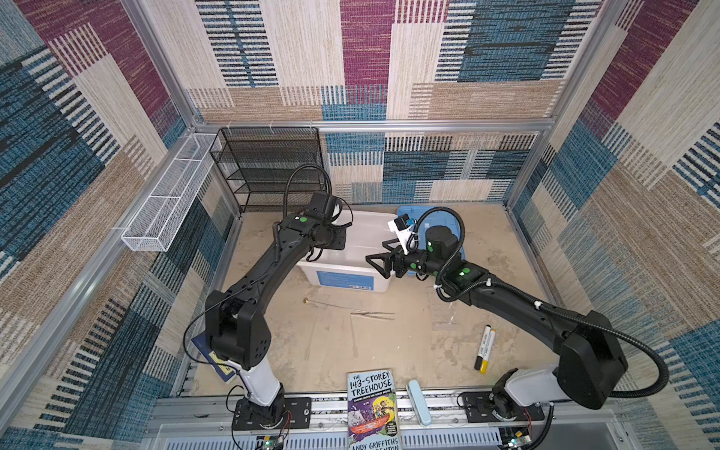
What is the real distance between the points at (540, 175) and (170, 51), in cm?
127.8
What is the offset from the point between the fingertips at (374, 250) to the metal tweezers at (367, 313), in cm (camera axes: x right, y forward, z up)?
-1.8, 14.6, -21.2
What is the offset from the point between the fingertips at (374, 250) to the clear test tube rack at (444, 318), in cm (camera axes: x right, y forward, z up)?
22.3, 12.1, -22.2
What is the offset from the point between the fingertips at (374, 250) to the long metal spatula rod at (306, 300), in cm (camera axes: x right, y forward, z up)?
-22.2, 17.4, -17.7
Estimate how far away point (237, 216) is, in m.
1.249
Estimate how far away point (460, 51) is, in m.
0.820
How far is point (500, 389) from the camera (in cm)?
66.4
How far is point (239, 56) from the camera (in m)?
0.807
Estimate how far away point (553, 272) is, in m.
1.012
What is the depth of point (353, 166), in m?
1.135
